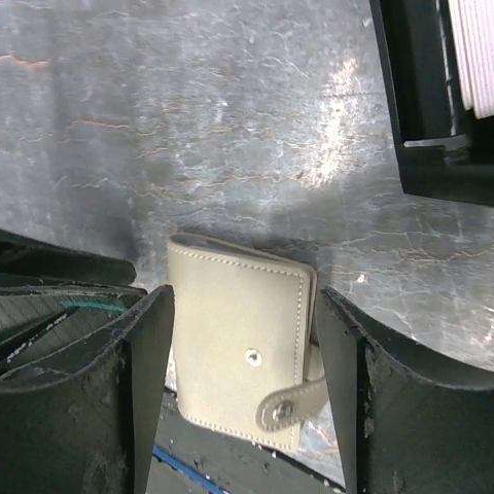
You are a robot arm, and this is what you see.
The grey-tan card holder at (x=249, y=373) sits 6.5 cm from the gripper's fingertips.
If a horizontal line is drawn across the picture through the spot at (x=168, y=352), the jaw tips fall above it.
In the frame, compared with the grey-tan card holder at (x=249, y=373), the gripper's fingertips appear higher.
